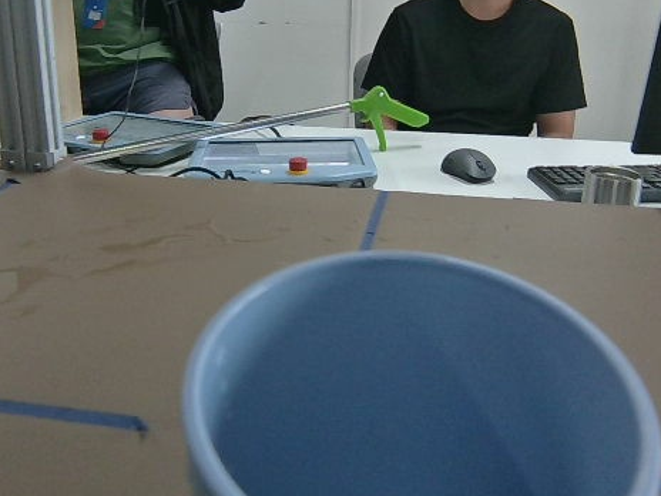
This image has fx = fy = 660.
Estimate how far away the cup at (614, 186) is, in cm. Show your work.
Physical size ~ 5.8 cm
Opposite edges: (583, 186), (641, 186)
Size in the image = 641 - 583 = 58 px
Depth = focal length * physical size / size in the image = 660 * 5.8 / 58 = 66.0 cm
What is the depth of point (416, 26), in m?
1.545
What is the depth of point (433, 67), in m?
1.525
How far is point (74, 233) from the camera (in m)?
0.585
